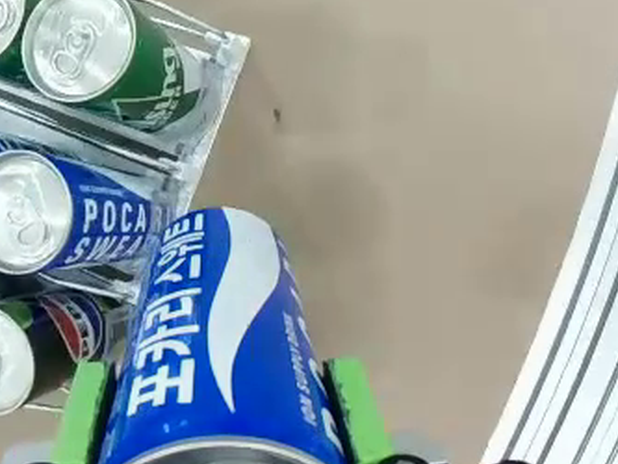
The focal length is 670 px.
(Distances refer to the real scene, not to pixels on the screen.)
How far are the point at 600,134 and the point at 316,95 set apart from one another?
6.72 inches

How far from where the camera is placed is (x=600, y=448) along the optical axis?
1.634 feet

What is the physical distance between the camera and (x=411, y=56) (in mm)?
378

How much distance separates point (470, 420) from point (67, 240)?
0.251m

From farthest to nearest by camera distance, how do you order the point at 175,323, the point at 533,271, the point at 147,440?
the point at 533,271, the point at 175,323, the point at 147,440

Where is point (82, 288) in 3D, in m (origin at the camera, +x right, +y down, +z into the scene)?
(-0.121, 0.032, 0.346)

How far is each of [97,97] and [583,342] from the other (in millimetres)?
417

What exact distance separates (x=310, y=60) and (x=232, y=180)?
0.085 m

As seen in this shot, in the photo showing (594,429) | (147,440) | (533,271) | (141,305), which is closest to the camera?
(147,440)

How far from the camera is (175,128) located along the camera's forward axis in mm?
358

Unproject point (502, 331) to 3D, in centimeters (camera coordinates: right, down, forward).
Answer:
(11.2, 5.8, 37.5)

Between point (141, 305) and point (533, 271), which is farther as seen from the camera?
point (533, 271)

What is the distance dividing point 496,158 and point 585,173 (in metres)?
0.055

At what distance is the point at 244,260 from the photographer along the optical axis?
6.56 inches

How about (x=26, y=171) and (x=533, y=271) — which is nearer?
(x=26, y=171)

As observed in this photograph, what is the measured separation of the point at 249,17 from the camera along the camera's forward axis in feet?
1.269

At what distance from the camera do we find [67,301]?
0.324 m

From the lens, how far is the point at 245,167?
389mm

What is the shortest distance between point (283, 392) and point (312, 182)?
0.890ft

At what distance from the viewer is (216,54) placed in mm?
385

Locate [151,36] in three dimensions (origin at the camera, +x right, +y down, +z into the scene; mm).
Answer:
(-67, -84, 272)

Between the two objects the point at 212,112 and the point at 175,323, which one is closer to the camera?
the point at 175,323

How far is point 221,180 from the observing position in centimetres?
39.1
